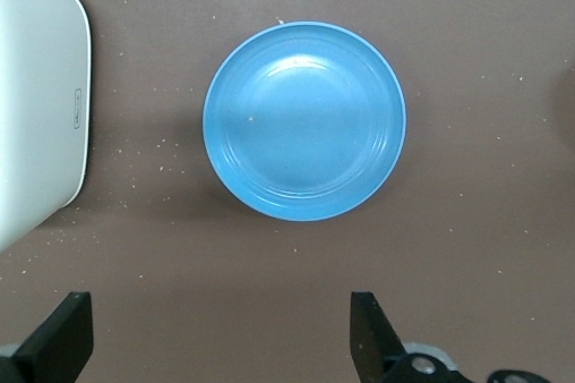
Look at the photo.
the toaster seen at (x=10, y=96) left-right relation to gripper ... Left
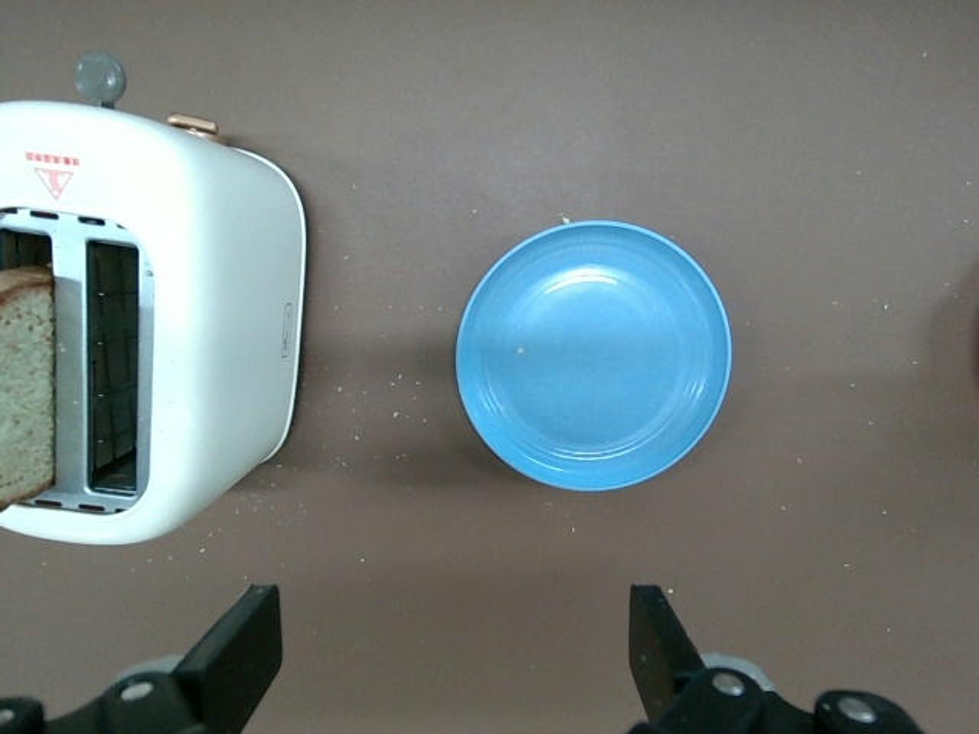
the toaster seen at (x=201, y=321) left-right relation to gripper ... Left
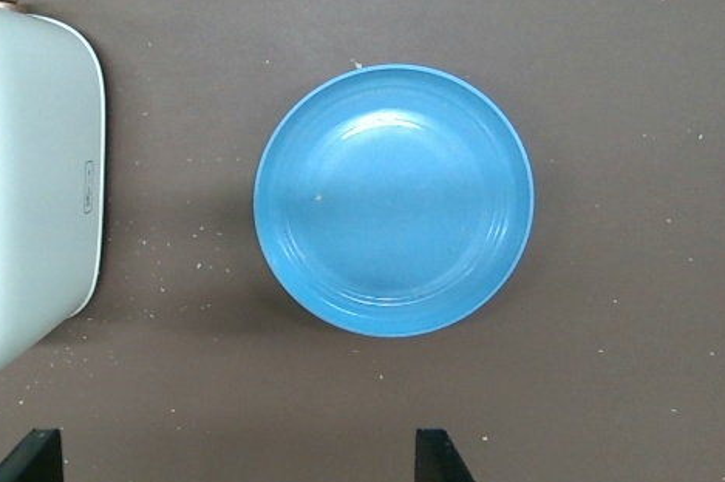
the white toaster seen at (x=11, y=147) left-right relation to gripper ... Left
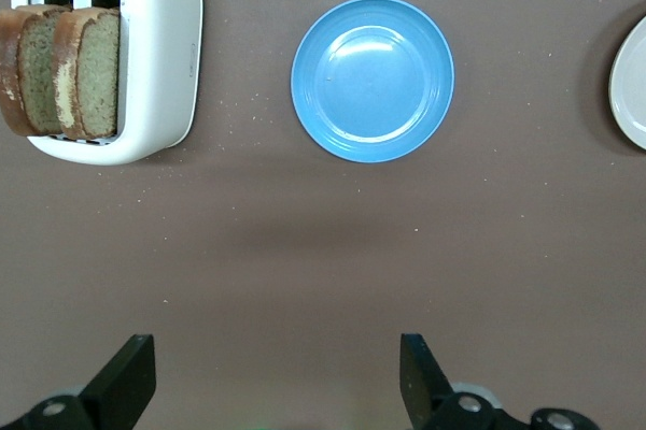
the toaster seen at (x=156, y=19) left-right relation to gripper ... Left
